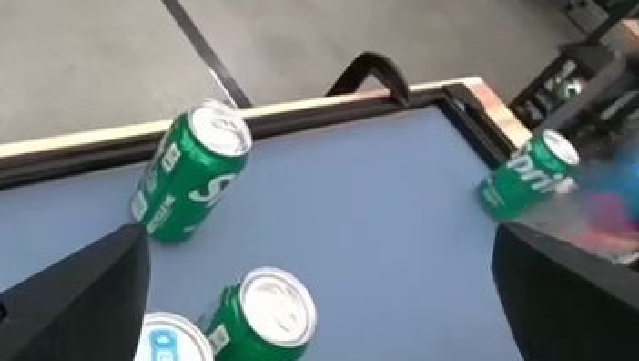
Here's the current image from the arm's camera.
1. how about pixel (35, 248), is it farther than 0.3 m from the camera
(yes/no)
yes
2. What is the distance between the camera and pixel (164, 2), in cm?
about 203.2 cm
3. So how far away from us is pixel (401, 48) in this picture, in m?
about 2.709 m
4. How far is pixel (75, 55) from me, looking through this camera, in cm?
about 166.4 cm
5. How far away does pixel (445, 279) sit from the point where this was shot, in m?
about 0.677 m
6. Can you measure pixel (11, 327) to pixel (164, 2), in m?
about 2.136 m
